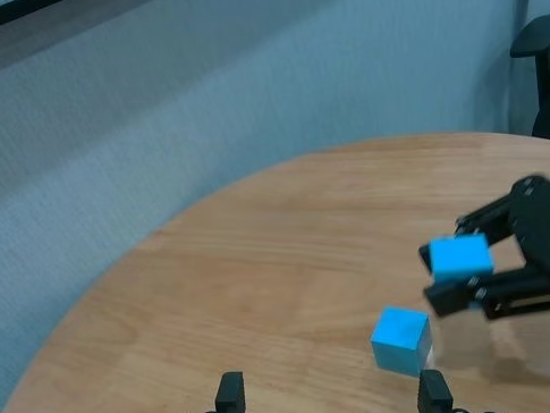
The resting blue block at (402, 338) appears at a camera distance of 0.28 metres.
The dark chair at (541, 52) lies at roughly 0.99 metres from the camera.
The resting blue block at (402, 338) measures 0.04 metres across.
